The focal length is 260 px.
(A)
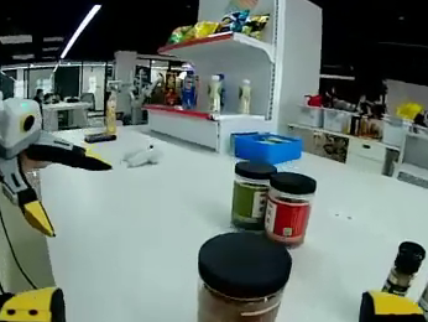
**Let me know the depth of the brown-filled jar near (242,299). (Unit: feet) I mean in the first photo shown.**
about 0.6 ft

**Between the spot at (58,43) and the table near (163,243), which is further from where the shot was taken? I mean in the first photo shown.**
the spot at (58,43)

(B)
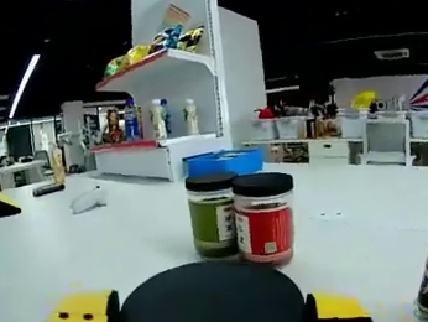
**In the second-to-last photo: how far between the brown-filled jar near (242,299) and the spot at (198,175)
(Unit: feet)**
about 2.2 ft

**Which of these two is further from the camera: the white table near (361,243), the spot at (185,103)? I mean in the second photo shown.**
the spot at (185,103)

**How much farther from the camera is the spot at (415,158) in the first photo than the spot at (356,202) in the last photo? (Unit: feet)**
4.2 ft

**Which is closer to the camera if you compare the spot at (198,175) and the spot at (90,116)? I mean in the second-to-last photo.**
the spot at (198,175)

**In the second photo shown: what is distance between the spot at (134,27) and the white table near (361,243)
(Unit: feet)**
about 5.9 ft

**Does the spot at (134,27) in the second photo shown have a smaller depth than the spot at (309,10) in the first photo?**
yes

